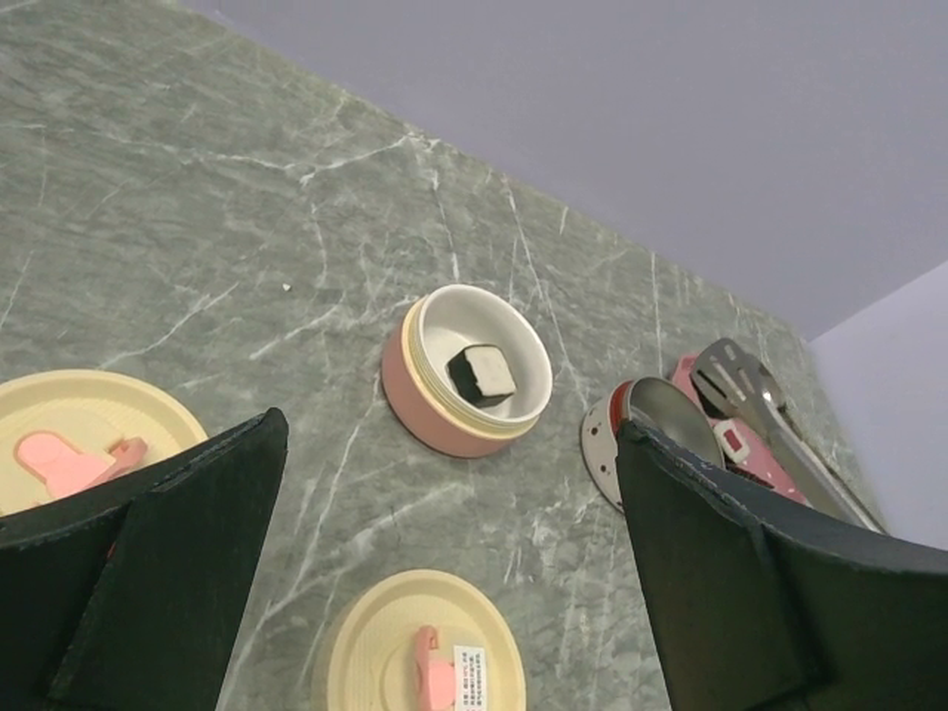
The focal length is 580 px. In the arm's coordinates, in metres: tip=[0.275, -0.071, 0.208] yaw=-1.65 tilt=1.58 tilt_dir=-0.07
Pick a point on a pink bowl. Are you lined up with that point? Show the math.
Pink bowl: pixel (430, 424)
Spot straight below the gripper: (233, 616)
Offset right in the picture ≈ 0.083 m
Offset up in the picture ≈ 0.125 m
Picture right, in the arm's axes = (cos(yaw), sin(yaw)) = (cos(-1.65), sin(-1.65)) = (-0.079, -0.997)
Picture up, in the arm's axes = (-sin(yaw), cos(yaw)) = (0.997, -0.079)
Move = offset right × picture right + offset up × picture up = 0.083 × (-0.079, -0.997) + 0.125 × (0.997, -0.079) = (0.118, -0.093) m
New position = tip + move = (0.275, -0.071) + (0.118, -0.093) = (0.393, -0.164) m
Distance to move = √(0.118² + (-0.093)²) = 0.150 m
Lined up (within 0.02 m)? 0.150 ≥ 0.02, so no
